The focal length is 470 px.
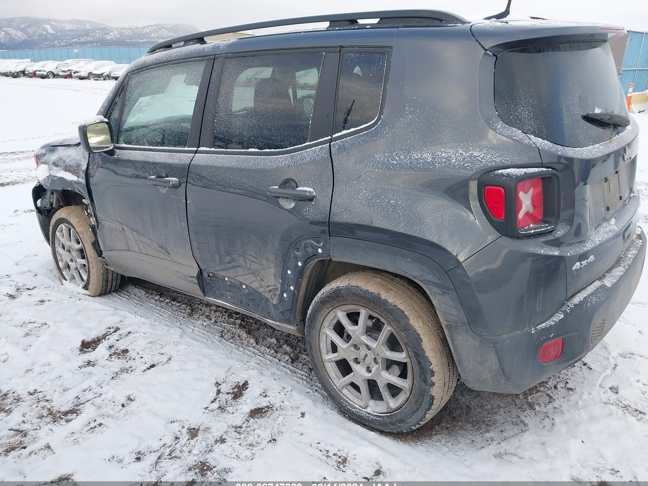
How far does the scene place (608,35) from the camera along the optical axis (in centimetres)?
231

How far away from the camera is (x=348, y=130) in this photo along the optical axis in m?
2.23

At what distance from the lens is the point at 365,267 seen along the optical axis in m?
2.39

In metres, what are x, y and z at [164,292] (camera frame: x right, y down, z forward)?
(-1.42, 0.45, 4.20)

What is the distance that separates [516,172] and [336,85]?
0.98 meters

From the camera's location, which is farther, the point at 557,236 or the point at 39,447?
the point at 39,447

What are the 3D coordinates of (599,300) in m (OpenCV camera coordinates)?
(1.25, 0.26, 2.13)

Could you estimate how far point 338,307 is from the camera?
2377 mm

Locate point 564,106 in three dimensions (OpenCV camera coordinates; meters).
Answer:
(1.03, -0.59, 2.00)

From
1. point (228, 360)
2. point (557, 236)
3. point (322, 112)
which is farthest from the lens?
point (228, 360)

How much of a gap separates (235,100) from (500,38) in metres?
1.47

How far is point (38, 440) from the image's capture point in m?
2.46

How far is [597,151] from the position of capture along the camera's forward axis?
6.66ft

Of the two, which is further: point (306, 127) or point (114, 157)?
point (114, 157)

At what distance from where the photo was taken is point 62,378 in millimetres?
2978

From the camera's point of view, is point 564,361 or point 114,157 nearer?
point 564,361

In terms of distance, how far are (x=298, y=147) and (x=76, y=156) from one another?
88.7 inches

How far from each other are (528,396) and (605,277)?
2.85 ft

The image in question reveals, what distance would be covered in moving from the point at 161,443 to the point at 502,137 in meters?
2.19

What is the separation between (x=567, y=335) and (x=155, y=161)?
8.36 ft

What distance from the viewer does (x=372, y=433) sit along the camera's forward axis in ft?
8.07

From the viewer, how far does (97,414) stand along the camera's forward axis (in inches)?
104

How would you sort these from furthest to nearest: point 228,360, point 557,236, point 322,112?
point 228,360 → point 322,112 → point 557,236
